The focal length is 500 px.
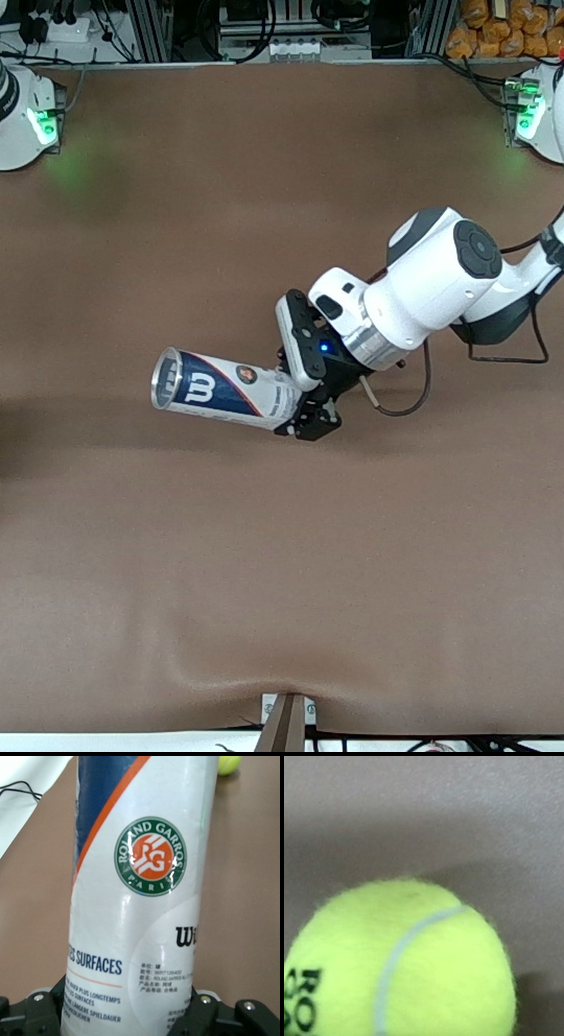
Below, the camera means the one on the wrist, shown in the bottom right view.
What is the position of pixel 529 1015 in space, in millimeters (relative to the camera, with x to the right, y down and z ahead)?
(37, 42, 179)

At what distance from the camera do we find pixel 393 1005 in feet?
0.394

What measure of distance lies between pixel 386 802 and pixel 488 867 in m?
0.042

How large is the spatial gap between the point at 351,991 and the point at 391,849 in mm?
65

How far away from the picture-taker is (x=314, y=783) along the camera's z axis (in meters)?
0.173

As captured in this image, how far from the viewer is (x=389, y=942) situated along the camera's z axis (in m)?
0.123

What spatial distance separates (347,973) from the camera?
0.122m

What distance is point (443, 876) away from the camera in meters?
0.174

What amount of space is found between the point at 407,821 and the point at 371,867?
0.020 metres

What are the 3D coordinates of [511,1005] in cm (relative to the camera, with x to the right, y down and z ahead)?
(2.4, 2.9, 13.6)

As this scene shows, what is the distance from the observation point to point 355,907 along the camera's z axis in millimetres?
131

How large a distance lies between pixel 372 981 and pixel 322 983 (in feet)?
0.041

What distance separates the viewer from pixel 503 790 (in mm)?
171

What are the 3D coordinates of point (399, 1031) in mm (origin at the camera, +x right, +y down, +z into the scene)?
(-5, 31, 121)

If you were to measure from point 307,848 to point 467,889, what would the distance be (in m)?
0.057

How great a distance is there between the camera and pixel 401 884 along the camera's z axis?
14.0 centimetres

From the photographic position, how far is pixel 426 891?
0.450 ft
